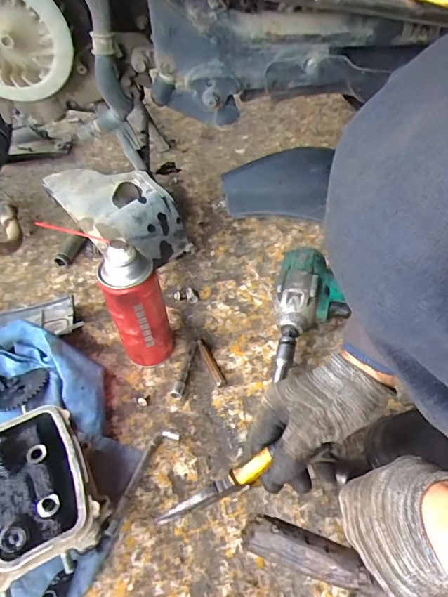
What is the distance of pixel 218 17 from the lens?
0.438 metres

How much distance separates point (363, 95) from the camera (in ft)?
1.811

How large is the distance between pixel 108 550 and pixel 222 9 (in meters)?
0.529

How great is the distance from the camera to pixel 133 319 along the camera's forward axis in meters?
0.461

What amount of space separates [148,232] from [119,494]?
0.330 meters

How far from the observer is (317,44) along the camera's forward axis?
0.489m

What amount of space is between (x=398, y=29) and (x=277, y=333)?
0.381m

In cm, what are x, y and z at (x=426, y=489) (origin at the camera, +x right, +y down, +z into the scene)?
(14.2, 13.4, 30.6)

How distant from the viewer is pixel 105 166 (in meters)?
0.885

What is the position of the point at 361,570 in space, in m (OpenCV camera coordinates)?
(0.109, 0.217, 0.347)

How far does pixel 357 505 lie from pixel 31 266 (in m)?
0.554

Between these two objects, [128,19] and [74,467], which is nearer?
[74,467]

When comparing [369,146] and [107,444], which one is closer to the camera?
[369,146]

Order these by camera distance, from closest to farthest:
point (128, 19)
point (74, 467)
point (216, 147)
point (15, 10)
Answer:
point (74, 467) < point (15, 10) < point (128, 19) < point (216, 147)

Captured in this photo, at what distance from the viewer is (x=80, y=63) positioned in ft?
1.763

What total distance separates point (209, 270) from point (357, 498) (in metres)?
0.383

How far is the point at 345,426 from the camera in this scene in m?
0.334

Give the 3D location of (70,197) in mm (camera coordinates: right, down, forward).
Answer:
(-235, -156, 669)

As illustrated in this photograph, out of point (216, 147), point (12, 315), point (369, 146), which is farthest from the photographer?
point (216, 147)

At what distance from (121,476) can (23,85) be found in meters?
0.447

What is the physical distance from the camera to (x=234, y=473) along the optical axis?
1.195ft

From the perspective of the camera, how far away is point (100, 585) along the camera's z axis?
1.265 ft

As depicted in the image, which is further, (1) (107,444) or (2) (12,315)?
(2) (12,315)
